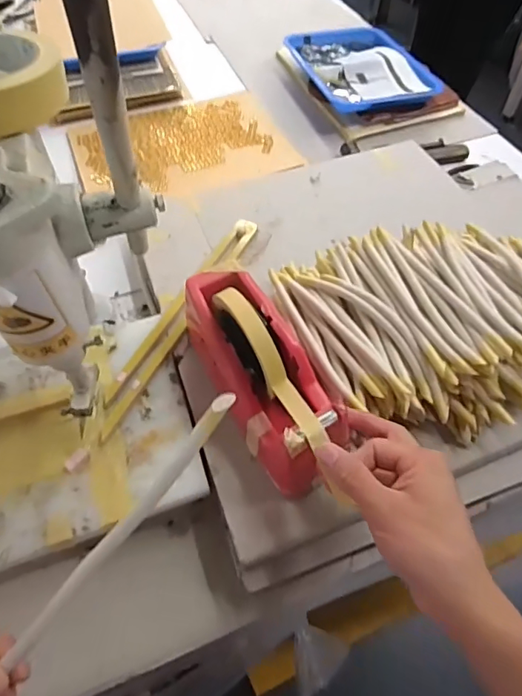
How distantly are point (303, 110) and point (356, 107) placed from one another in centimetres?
10.0

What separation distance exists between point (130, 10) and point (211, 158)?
554mm

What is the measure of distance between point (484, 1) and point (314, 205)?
1.192 metres

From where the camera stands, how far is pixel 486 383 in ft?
1.483

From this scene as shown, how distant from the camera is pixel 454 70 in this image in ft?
4.869

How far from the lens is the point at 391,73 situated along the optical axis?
817mm

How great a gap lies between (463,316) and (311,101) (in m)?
0.588

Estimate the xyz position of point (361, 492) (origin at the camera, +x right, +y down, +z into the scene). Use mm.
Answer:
(69, 94, 354)

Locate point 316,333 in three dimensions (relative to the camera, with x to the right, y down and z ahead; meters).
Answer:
(0.056, -0.018, 0.494)

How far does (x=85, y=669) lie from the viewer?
0.460m

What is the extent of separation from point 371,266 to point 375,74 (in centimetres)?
51.8

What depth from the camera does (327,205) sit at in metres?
0.653

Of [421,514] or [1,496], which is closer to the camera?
[421,514]

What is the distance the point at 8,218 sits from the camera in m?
0.258

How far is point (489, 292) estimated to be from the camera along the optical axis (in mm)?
470

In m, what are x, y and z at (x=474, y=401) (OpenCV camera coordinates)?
(0.194, 0.044, 0.459)

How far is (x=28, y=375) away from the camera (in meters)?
0.513

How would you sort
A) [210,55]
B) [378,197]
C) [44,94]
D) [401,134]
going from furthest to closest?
[210,55], [401,134], [378,197], [44,94]

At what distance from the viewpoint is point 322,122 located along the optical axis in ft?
2.682

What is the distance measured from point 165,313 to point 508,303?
1.145 feet

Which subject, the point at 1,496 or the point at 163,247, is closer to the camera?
the point at 1,496

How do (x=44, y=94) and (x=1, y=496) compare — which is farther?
(x=1, y=496)

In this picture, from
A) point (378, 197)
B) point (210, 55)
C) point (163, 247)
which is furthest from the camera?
point (210, 55)
